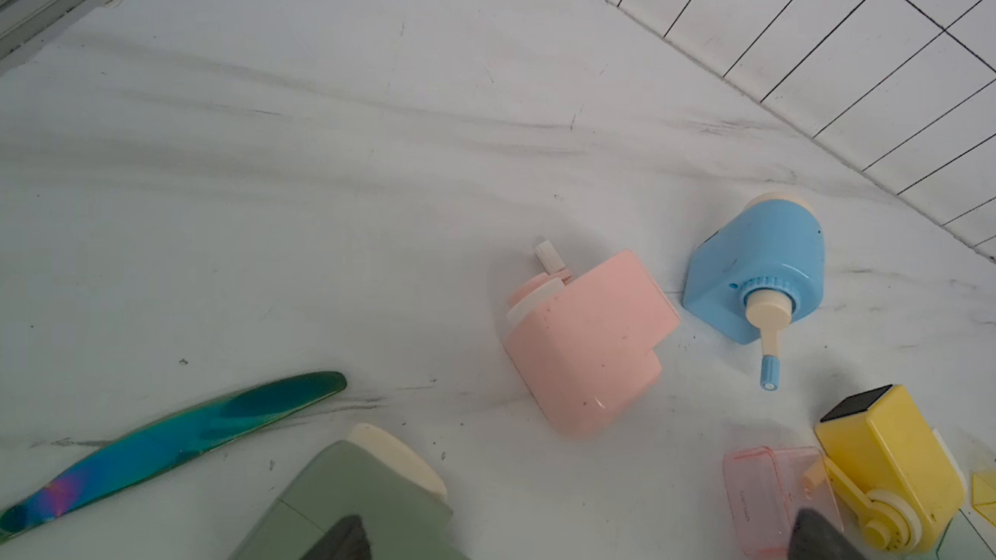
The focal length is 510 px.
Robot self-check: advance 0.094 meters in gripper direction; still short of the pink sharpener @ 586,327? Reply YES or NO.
YES
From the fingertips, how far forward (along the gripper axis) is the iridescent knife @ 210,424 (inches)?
4 inches
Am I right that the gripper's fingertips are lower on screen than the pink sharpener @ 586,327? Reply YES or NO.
YES
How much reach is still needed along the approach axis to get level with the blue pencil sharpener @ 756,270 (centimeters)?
20 centimeters
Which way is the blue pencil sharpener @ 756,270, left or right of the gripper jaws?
Right
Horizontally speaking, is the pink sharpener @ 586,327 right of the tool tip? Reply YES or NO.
YES
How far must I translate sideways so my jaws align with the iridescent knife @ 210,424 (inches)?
Left 6 inches
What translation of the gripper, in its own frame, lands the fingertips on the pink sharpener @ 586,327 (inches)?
Right 1 inch, down 2 inches, forward 6 inches
